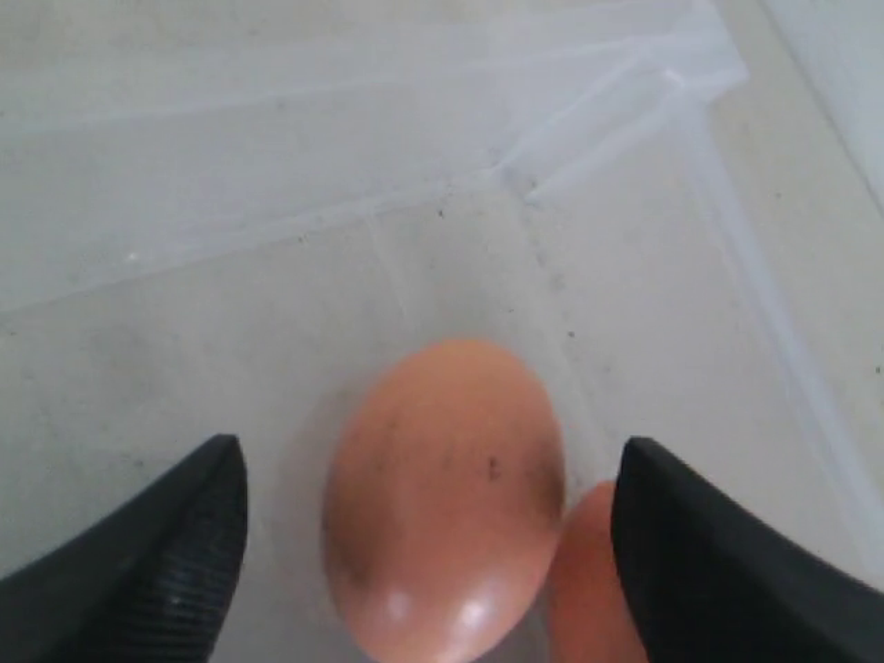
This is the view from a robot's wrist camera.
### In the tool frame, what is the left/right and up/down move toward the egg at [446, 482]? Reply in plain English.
Move 1 mm to the right and 6 mm up.

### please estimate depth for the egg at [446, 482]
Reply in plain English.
About 110 mm.

